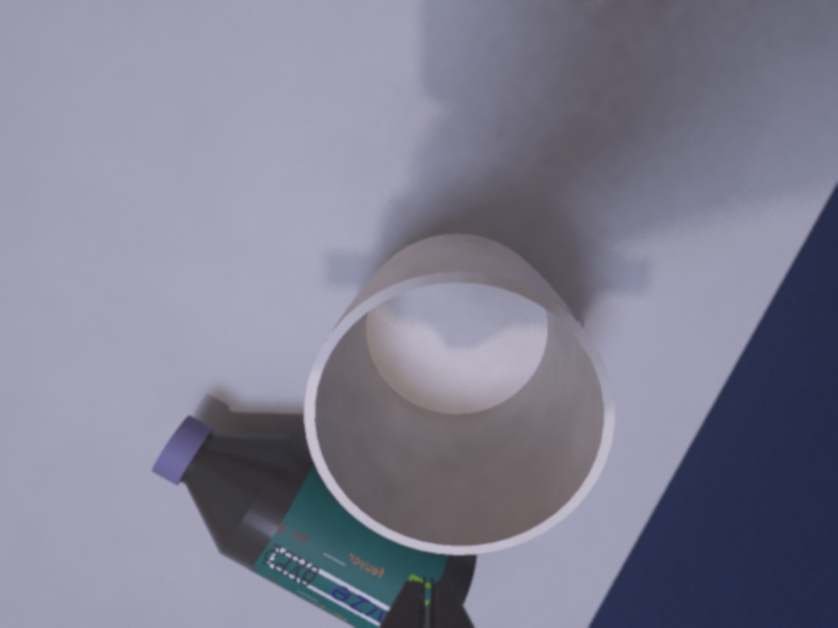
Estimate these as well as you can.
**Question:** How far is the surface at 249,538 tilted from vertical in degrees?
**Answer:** Around 90°

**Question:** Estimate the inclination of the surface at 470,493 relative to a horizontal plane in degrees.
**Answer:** Around 88°

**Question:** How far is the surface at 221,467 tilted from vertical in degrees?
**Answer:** Around 41°

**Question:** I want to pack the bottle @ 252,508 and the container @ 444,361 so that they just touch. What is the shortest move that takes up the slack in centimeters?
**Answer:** Around 3 cm

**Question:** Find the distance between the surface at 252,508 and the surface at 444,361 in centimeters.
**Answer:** Around 11 cm

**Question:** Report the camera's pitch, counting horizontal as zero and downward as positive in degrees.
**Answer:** Around 73°

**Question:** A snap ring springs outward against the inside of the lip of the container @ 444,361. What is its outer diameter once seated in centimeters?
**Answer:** Around 10 cm

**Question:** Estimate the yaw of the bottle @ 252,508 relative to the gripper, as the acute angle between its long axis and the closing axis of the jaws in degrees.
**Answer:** Around 31°

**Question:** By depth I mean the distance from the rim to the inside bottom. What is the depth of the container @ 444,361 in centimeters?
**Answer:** Around 10 cm

